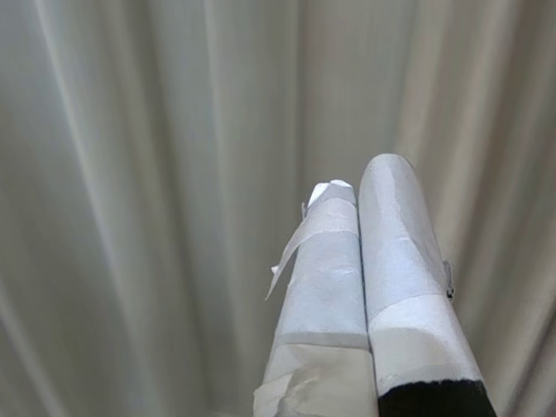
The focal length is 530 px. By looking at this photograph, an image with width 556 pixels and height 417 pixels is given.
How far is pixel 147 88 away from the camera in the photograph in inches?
24.89

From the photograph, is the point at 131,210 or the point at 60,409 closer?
the point at 131,210

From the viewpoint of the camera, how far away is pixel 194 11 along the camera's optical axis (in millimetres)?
573

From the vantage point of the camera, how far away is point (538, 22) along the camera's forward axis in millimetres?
460

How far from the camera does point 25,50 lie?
0.597 metres

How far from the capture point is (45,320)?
85.9 centimetres

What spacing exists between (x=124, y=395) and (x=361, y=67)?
82.1 centimetres

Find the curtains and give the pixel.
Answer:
(71,175)

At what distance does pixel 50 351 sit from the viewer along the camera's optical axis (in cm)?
88.9

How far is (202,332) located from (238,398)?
0.198 metres

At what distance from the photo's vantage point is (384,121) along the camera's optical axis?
1.941 feet

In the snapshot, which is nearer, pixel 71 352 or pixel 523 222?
pixel 523 222

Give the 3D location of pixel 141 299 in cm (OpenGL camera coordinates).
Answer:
(-19.9, -13.4, -79.4)

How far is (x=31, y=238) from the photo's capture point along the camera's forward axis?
2.537 feet

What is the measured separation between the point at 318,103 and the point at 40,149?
35.4 cm

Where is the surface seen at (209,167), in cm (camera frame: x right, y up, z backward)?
(-8.7, 5.2, -70.2)
